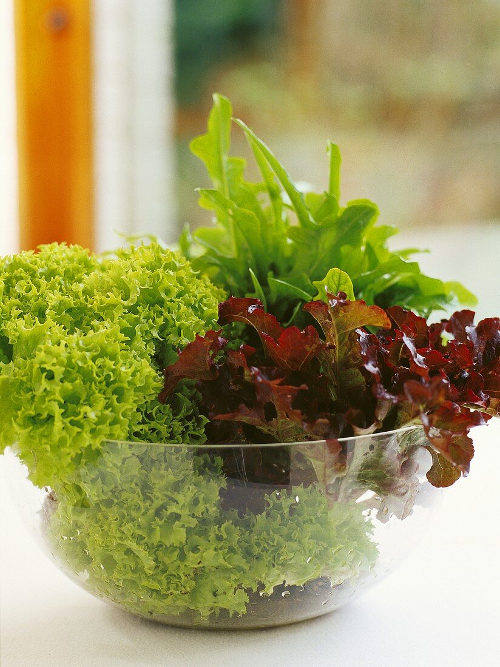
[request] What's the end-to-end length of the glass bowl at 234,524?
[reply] It's about 235 mm long.
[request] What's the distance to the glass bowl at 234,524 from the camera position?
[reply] It's roughly 606 mm from the lens.
